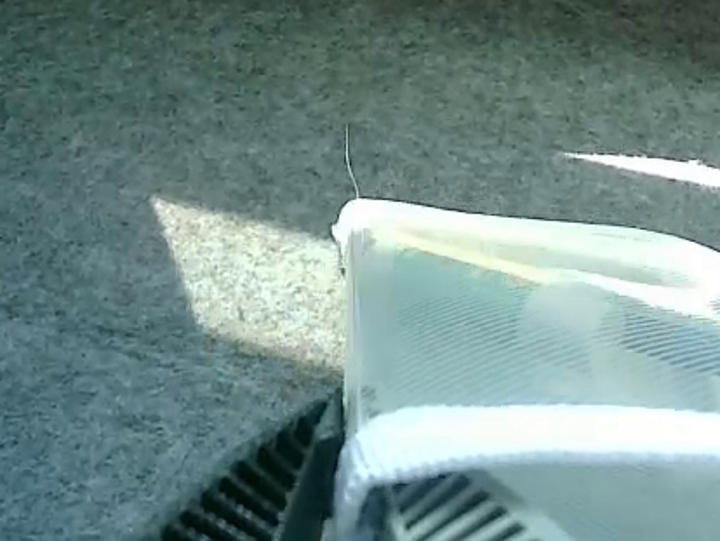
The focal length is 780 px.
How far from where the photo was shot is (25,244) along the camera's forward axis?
30.0 cm

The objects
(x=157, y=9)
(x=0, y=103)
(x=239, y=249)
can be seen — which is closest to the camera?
(x=239, y=249)

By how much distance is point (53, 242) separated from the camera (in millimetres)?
301

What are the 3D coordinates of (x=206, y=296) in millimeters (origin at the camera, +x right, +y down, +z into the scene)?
(-57, 10, 291)

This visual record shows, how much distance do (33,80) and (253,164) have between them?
106mm

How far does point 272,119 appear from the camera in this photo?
33.6cm

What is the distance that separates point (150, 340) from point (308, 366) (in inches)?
2.27

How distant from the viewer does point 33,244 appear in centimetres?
30.1

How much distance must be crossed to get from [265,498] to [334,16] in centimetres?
30.1

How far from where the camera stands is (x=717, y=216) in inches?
12.42

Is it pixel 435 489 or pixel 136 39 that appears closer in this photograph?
pixel 435 489

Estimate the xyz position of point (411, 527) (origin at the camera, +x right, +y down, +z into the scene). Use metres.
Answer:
(0.007, 0.034, 0.103)

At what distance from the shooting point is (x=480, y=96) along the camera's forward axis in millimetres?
347

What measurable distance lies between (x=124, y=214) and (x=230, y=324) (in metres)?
0.065

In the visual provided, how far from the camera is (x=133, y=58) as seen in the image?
1.158 ft

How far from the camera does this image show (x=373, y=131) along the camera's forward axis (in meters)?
0.334

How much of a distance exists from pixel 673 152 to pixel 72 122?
0.253 metres

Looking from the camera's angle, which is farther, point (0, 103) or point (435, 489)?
point (0, 103)

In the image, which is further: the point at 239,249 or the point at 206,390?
the point at 239,249

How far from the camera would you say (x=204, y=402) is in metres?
0.269

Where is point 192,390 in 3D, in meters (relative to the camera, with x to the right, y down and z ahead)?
(-0.058, 0.042, 0.271)

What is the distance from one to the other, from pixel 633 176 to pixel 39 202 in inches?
9.42

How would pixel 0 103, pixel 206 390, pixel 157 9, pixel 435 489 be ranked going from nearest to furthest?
pixel 435 489
pixel 206 390
pixel 0 103
pixel 157 9
